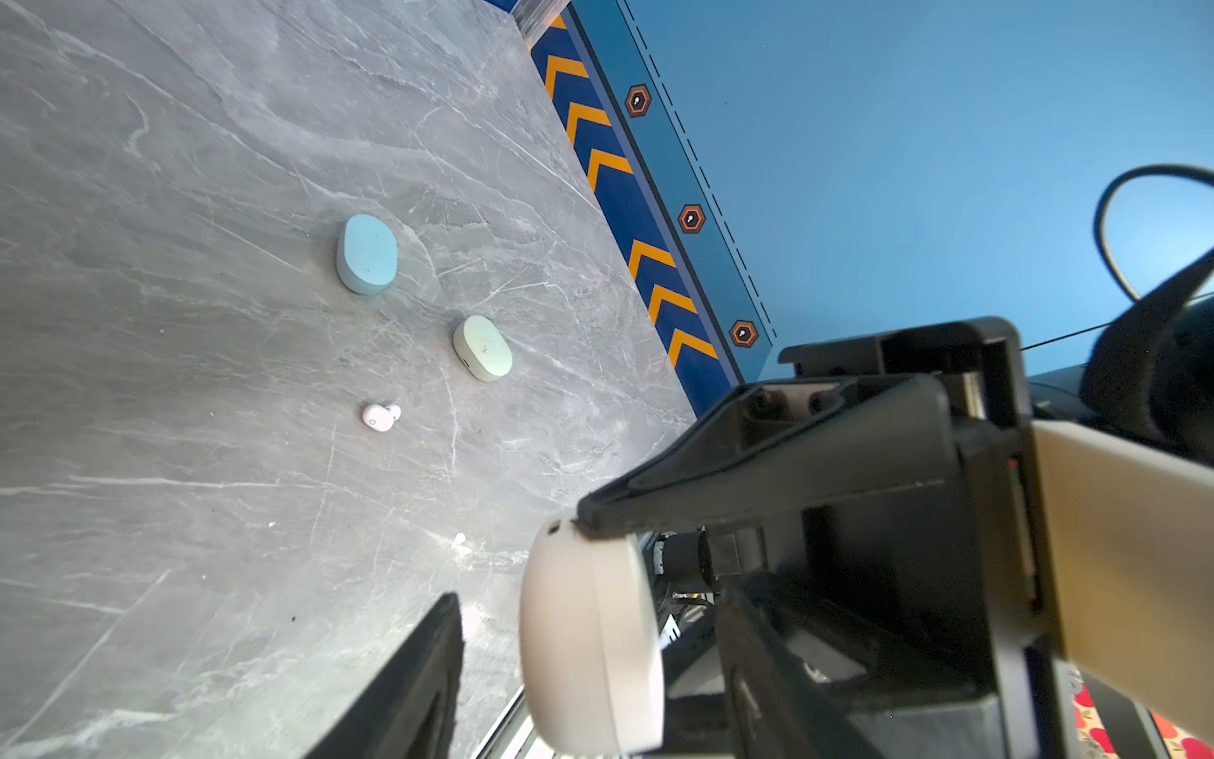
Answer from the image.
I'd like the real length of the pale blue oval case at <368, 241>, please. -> 6.3 cm
